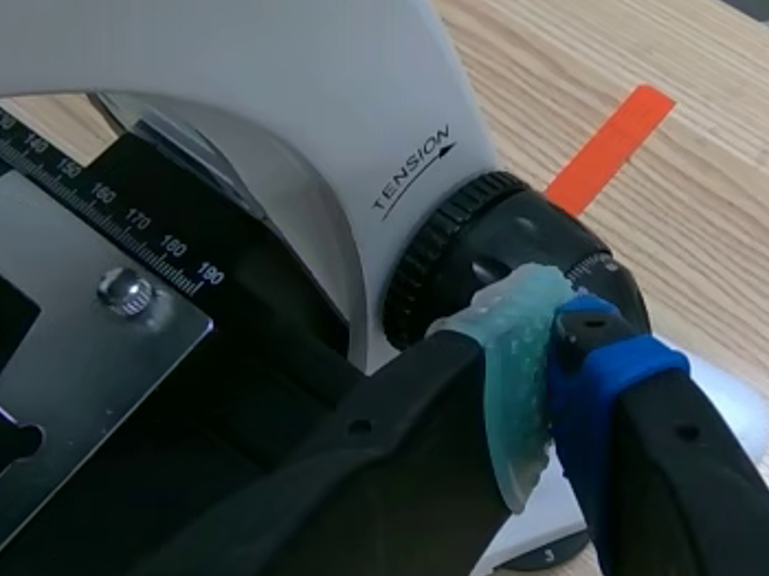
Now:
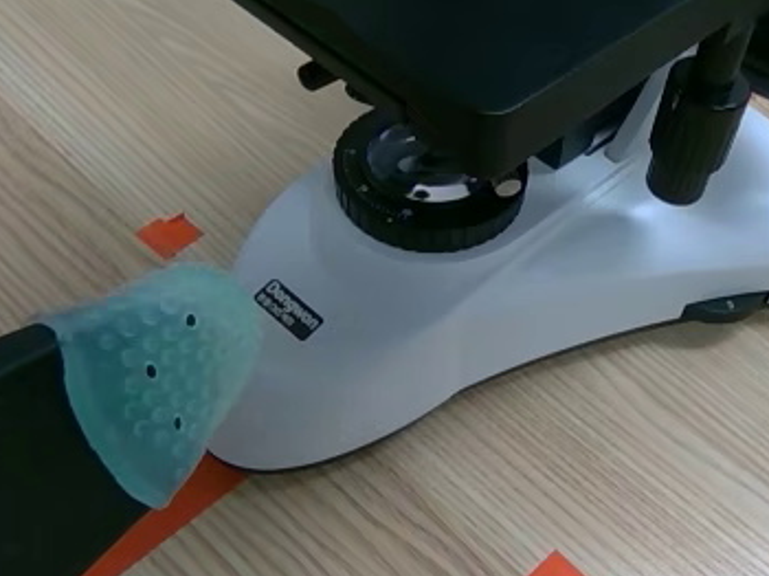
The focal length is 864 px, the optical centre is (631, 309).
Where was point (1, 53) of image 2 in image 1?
out of view
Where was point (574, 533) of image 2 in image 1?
out of view
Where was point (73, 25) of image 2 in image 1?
out of view
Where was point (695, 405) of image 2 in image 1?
out of view
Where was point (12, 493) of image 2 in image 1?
on the gripper
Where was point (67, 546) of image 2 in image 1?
on the gripper
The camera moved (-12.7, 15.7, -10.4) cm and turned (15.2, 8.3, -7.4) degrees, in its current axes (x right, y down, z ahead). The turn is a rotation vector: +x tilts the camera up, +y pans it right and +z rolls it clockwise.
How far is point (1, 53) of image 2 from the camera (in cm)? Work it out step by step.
Match in image 1: out of view, so can't triangulate
Depth ~ 39.5 cm
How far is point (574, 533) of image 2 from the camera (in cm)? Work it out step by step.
Match in image 1: out of view, so can't triangulate
Depth ~ 31.3 cm
